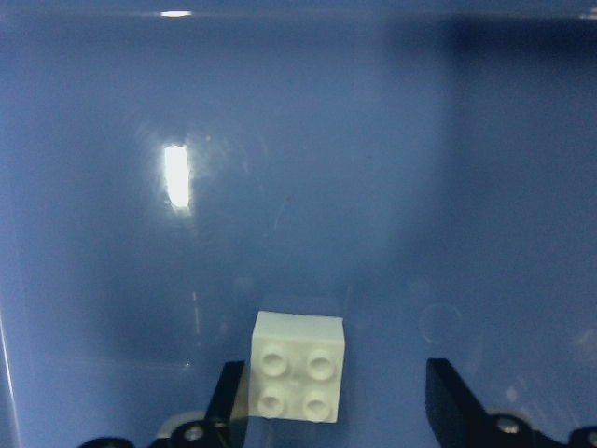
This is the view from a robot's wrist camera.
1. How about the white block, does it exceed 5 centimetres across?
no
2. what depth is the white block at
14.6 centimetres.
